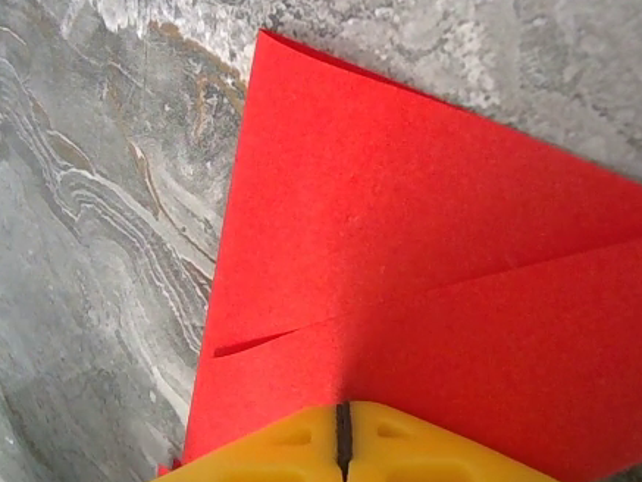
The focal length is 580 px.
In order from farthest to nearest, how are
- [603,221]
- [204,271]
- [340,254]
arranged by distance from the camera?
[204,271], [340,254], [603,221]

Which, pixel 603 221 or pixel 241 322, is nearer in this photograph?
pixel 603 221

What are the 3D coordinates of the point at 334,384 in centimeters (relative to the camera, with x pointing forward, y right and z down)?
(9.2, 0.2, 2.3)

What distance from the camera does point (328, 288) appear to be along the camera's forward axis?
0.286 ft

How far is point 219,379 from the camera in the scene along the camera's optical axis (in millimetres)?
110

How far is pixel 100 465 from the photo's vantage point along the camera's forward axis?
0.159 meters

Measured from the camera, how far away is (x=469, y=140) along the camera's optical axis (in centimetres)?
6.9

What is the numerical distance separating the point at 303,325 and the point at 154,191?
0.041 m

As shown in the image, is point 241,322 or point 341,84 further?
point 241,322

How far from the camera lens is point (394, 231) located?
0.255 feet

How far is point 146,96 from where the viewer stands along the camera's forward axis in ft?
0.345

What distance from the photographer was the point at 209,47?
0.092 meters

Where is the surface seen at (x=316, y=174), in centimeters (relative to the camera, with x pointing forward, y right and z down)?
(8.3, -0.1, -1.0)

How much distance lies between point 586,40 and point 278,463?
0.061m

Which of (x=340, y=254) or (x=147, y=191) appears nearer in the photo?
(x=340, y=254)

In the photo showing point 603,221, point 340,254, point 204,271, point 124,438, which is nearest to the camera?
point 603,221

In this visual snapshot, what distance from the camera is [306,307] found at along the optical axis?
0.299 ft

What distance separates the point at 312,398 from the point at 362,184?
0.126 feet

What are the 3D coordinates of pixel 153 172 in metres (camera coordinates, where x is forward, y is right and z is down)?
(0.110, -0.032, -0.013)

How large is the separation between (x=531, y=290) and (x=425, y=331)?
1.6 cm

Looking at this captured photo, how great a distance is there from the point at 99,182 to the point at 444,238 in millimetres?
80

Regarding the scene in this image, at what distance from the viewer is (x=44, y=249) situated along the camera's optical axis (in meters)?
0.144
